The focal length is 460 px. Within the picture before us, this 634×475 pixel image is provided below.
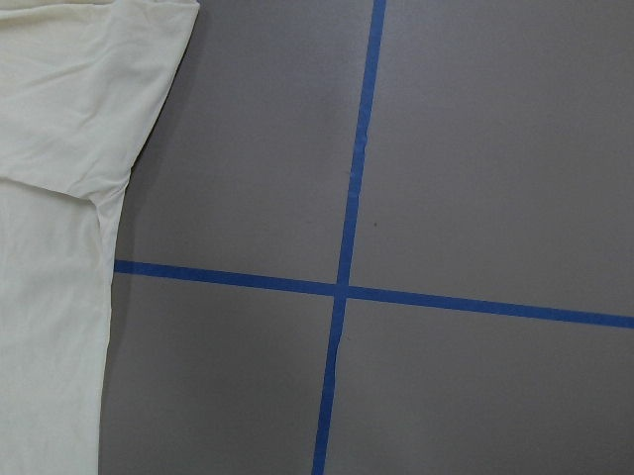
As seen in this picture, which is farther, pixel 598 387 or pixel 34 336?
pixel 598 387

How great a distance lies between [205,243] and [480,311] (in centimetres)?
23.1

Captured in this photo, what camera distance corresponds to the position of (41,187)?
34.9 centimetres

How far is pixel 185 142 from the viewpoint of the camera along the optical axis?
35.8 cm

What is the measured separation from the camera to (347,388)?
0.37 m

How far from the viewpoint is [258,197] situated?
0.36 meters

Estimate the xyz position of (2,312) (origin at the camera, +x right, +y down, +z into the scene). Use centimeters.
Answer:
(-24.1, 5.8, 34.8)

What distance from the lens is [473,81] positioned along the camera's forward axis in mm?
375

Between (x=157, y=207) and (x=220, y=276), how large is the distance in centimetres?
7.3

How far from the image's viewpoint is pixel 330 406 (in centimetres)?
37.1

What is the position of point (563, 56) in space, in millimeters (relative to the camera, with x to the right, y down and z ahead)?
(204, -150, 380)

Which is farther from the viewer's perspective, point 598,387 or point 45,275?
point 598,387

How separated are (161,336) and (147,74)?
0.20 m

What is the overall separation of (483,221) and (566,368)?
14.4 centimetres

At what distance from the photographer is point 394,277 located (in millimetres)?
373

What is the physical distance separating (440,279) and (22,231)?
32.9cm

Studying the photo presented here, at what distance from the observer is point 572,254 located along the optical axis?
38.5cm

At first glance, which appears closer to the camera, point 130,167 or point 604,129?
point 130,167

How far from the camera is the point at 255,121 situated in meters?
0.36

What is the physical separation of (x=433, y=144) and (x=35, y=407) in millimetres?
374

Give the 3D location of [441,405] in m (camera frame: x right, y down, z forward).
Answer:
(0.102, 0.140, 0.378)
